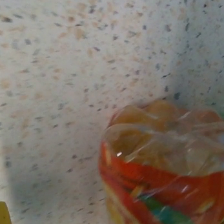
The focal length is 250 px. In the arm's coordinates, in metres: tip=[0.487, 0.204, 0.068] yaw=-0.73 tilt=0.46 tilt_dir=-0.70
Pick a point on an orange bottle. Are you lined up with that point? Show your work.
Orange bottle: pixel (171, 208)
Spot straight below the gripper: (132, 211)
Gap right in the picture ≈ 0.011 m
Gap up in the picture ≈ 0.004 m
Picture right, in the arm's axes = (cos(yaw), sin(yaw)) = (cos(-0.73), sin(-0.73)) = (0.745, -0.667)
Picture up, in the arm's axes = (-sin(yaw), cos(yaw)) = (0.667, 0.745)
Move = gap right · picture right + gap up · picture up = 0.011 · (0.745, -0.667) + 0.004 · (0.667, 0.745) = (0.011, -0.004) m
New position = tip + move = (0.487, 0.204) + (0.011, -0.004) = (0.498, 0.200) m
Distance to move = √(0.011² + (-0.004)²) = 0.012 m
Lined up (within 0.02 m)? 0.012 < 0.02, so yes
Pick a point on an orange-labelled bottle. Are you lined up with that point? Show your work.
Orange-labelled bottle: pixel (171, 182)
Spot straight below the gripper: (132, 211)
Gap right in the picture ≈ 0.011 m
Gap up in the picture ≈ 0.015 m
Picture right, in the arm's axes = (cos(yaw), sin(yaw)) = (cos(-0.73), sin(-0.73)) = (0.745, -0.667)
Picture up, in the arm's axes = (-sin(yaw), cos(yaw)) = (0.667, 0.745)
Move = gap right · picture right + gap up · picture up = 0.011 · (0.745, -0.667) + 0.015 · (0.667, 0.745) = (0.018, 0.004) m
New position = tip + move = (0.487, 0.204) + (0.018, 0.004) = (0.505, 0.208) m
Distance to move = √(0.018² + 0.004²) = 0.018 m
Lined up (within 0.02 m)? 0.018 < 0.02, so yes
